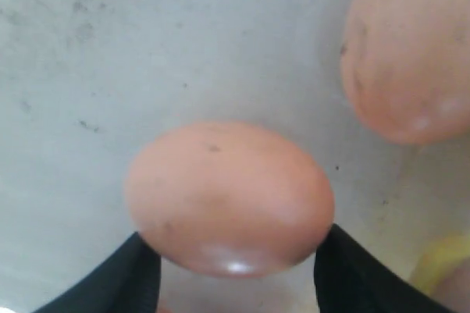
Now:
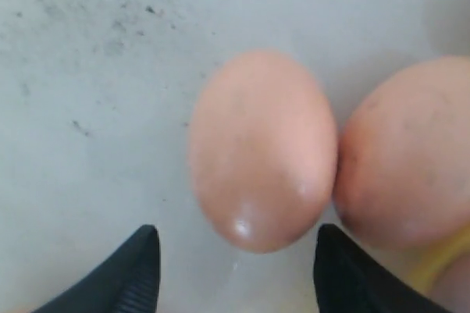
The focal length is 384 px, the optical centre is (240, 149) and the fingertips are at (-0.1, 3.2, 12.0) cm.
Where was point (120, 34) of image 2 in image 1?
[85, 16]
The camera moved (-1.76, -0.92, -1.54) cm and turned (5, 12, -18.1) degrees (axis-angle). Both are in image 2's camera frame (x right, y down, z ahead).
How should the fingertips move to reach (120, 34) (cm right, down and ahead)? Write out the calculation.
Same point in image 1: (85, 16)
Lens distortion: small
Without the rotation = (85, 16) rotated by (-5, -12, 18.1) degrees = (40, -16)
Shift in x = 40 - 120 = -80 px
Pixels from centre = 40 - 240 = -200 px
Depth = (focal length * move right - pixels from centre * move ahead) / shift = (384 * (-1.76) - (-200) * (-1.54)) / (-80) = (-675.84 - 308) / (-80) = -983.84 / (-80) = 12.3 cm
Right of the camera = (x - centre x) * depth / focal length = (120 - 240) * 12.3 / 384 = -3.8 cm
Down from the camera = (y - centre y) * depth / focal length = (34 - 149) * 12.3 / 384 = -3.7 cm
Offset = (right, down, depth) - fingertips = (-3.8, -3.7, 12.3) - (-0.1, 3.2, 12.0) = (-3.7, -6.9, 0.3) cm
Between the fingers? no
